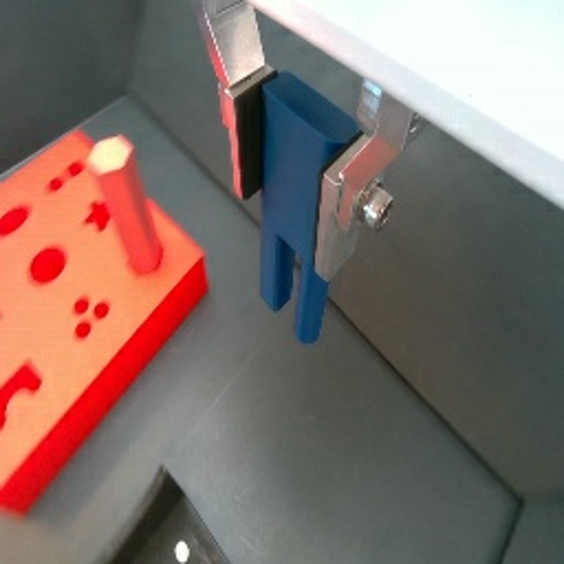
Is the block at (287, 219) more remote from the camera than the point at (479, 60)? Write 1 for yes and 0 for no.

1

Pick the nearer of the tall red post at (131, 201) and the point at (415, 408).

The tall red post at (131, 201).

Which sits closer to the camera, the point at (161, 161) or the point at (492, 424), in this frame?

The point at (492, 424).

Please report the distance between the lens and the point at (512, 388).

29.8 centimeters.

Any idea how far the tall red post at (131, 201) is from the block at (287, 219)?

18.7 centimeters.

